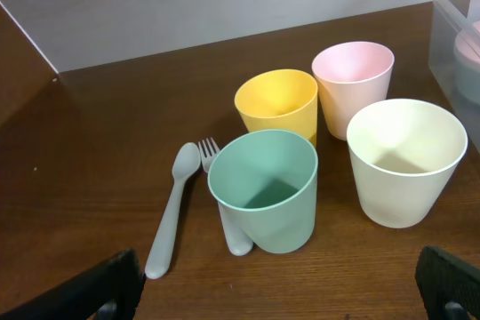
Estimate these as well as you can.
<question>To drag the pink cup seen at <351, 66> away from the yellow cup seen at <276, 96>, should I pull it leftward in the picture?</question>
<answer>No.</answer>
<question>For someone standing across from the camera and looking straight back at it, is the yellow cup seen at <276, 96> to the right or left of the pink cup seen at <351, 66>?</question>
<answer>Right.</answer>
